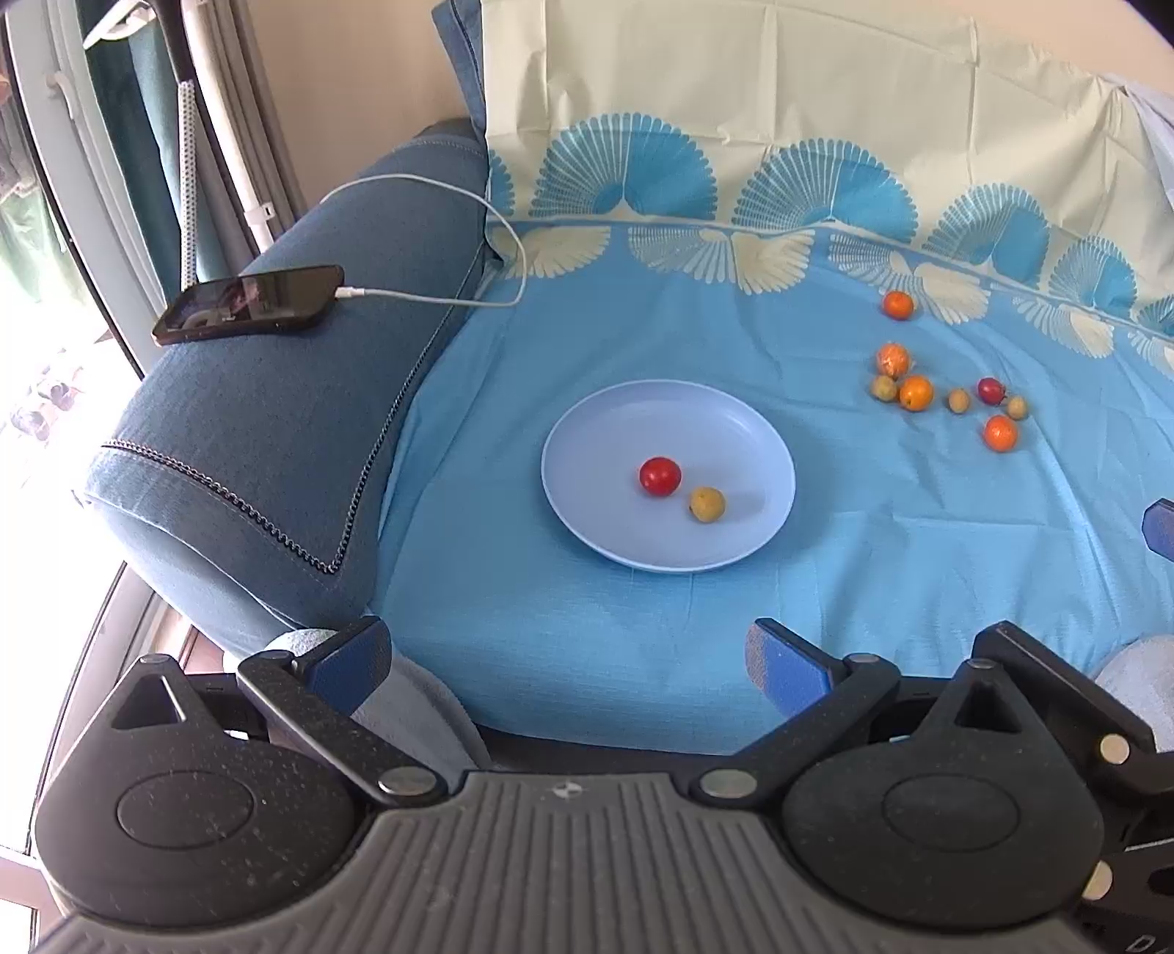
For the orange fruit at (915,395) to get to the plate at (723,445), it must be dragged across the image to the left.
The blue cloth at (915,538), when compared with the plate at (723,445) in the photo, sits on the right.
